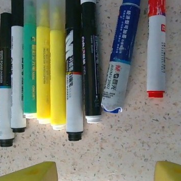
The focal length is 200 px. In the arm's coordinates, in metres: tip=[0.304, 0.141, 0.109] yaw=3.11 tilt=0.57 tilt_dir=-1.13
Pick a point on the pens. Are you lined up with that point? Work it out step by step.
Pens: at (57, 60)
Spot straight below the gripper: (134, 138)
Gap right in the picture ≈ -0.071 m
Gap up in the picture ≈ 0.076 m
Picture right, in the arm's axes = (cos(yaw), sin(yaw)) = (cos(3.11), sin(3.11)) = (-1.000, 0.032)
Picture up, in the arm's axes = (-sin(yaw), cos(yaw)) = (-0.032, -1.000)
Move = gap right × picture right + gap up × picture up = -0.071 × (-1.000, 0.032) + 0.076 × (-0.032, -1.000) = (0.069, -0.078) m
Target = tip + move = (0.304, 0.141) + (0.069, -0.078) = (0.373, 0.063) m
Length of the move = √(0.069² + (-0.078)²) = 0.104 m
Lined up (within 0.02 m)? 0.104 ≥ 0.02, so no
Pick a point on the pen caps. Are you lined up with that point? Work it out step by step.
Pen caps: at (72, 9)
Spot straight below the gripper: (134, 138)
Gap right in the picture ≈ -0.054 m
Gap up in the picture ≈ 0.122 m
Picture right, in the arm's axes = (cos(yaw), sin(yaw)) = (cos(3.11), sin(3.11)) = (-1.000, 0.032)
Picture up, in the arm's axes = (-sin(yaw), cos(yaw)) = (-0.032, -1.000)
Move = gap right × picture right + gap up × picture up = -0.054 × (-1.000, 0.032) + 0.122 × (-0.032, -1.000) = (0.050, -0.124) m
Target = tip + move = (0.304, 0.141) + (0.050, -0.124) = (0.354, 0.017) m
Length of the move = √(0.050² + (-0.124)²) = 0.134 m
Lined up (within 0.02 m)? 0.134 ≥ 0.02, so no
